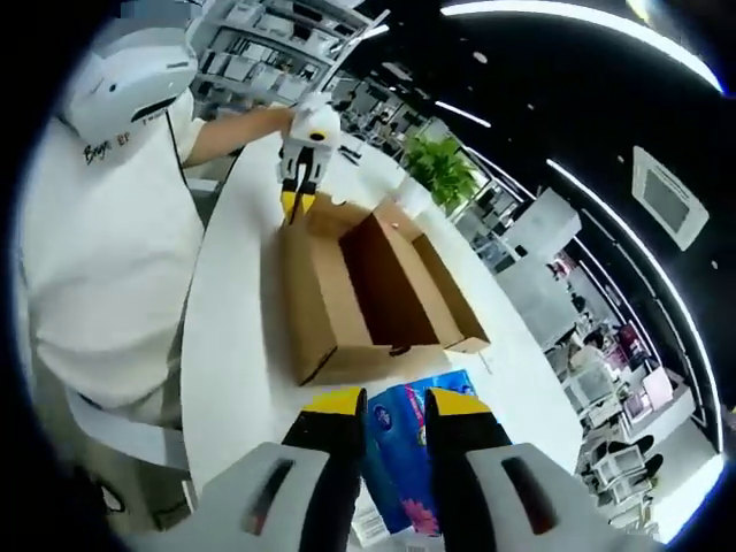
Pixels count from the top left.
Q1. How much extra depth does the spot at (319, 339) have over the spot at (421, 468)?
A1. 8.4 centimetres

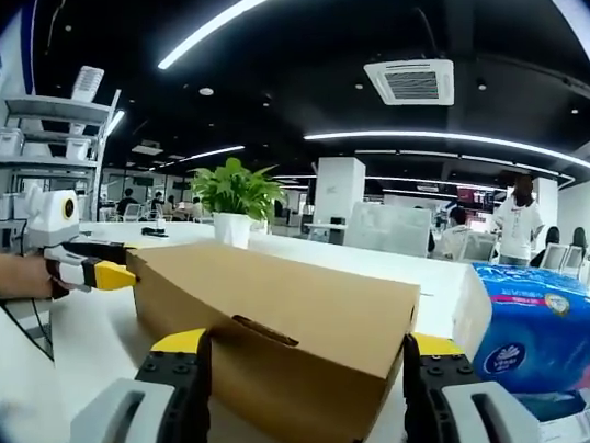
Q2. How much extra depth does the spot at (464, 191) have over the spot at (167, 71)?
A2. 45.2 centimetres

